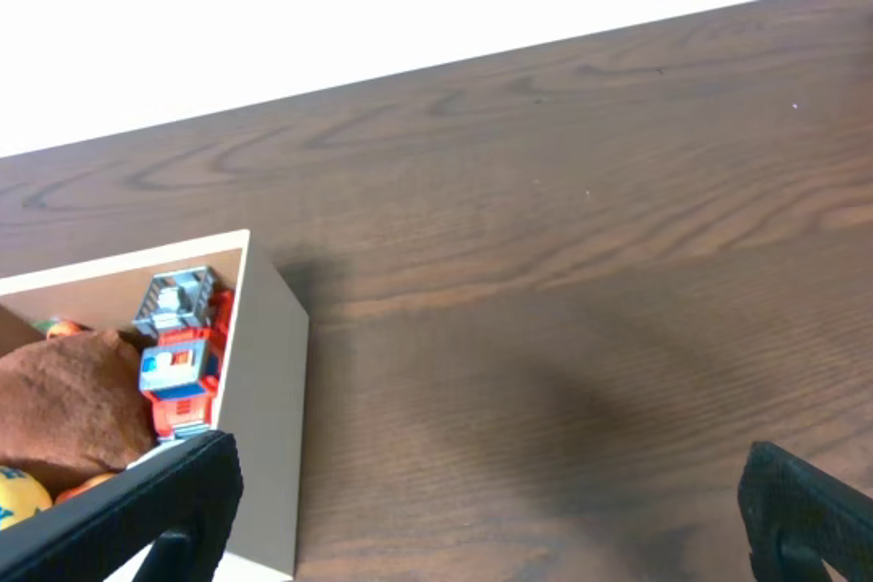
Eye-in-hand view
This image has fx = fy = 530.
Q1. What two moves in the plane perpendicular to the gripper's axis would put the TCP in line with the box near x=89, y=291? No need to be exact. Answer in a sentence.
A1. You'd move 258 millimetres left and 72 millimetres down.

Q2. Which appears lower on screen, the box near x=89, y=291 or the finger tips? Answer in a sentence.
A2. The finger tips are lower in the photo.

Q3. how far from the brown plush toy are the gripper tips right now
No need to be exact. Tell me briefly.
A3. Estimated at 307 millimetres.

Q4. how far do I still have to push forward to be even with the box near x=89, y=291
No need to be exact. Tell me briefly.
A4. Still 235 millimetres.

